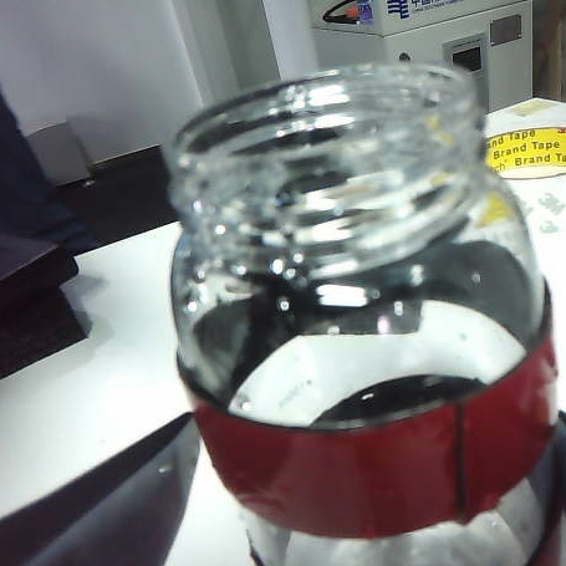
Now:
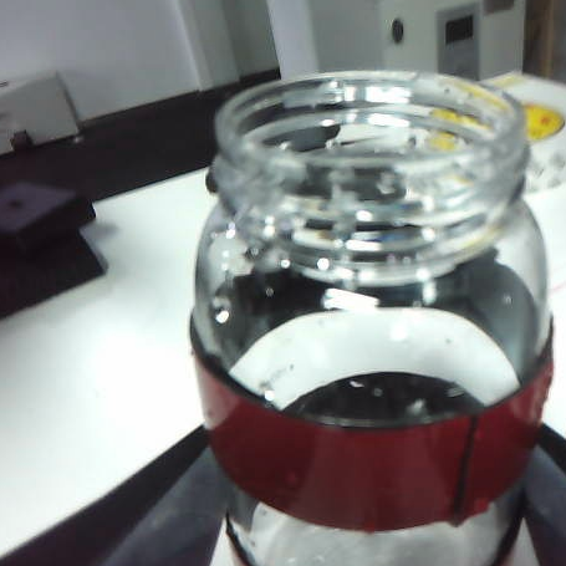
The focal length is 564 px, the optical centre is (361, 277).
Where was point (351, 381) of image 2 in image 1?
moved
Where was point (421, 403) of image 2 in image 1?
moved
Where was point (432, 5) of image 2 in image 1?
[438, 38]
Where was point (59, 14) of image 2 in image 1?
[69, 61]
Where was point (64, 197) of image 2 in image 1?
[43, 249]
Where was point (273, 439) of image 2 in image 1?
on the gripper
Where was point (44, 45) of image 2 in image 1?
[54, 92]
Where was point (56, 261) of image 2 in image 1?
[30, 324]
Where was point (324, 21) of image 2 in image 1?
[330, 58]
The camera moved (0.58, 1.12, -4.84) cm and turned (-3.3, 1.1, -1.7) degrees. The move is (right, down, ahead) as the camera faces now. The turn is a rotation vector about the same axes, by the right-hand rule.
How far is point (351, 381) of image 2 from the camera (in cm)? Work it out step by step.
In image 1: it moved, so can't triangulate
Depth ≈ 7.4 cm
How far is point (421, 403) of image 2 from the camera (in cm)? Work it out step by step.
In image 1: it moved, so can't triangulate
Depth ≈ 7.3 cm
